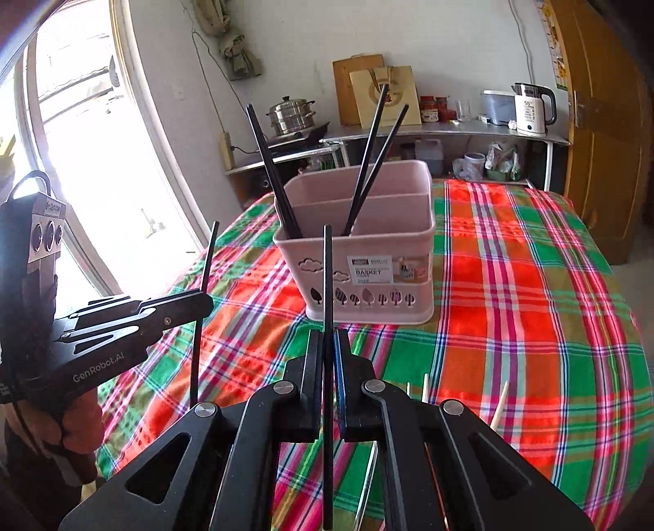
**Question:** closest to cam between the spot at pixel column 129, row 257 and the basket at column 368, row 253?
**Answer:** The basket at column 368, row 253.

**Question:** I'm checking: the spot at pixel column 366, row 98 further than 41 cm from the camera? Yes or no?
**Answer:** Yes.

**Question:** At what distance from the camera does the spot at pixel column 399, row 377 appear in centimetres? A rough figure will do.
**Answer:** 21 cm.

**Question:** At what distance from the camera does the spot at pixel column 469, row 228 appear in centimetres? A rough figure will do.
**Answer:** 34 cm.

